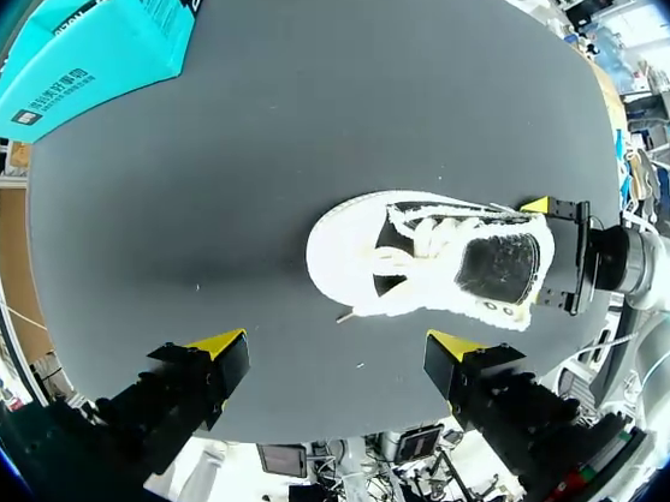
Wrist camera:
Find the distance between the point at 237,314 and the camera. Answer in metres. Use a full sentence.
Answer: In camera coordinates, the point at 237,314 has a depth of 0.229 metres.
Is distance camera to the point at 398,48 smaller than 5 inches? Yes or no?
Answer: no
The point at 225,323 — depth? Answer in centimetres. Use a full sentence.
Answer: Seen from the camera, the point at 225,323 lies at a depth of 22.9 centimetres.
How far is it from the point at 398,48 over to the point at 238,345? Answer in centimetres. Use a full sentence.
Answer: As the crow flies, the point at 398,48 to the point at 238,345 is 30.0 centimetres.
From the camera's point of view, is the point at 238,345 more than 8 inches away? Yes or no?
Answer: no
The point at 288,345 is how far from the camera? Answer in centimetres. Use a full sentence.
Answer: The point at 288,345 is at a depth of 23.9 centimetres.
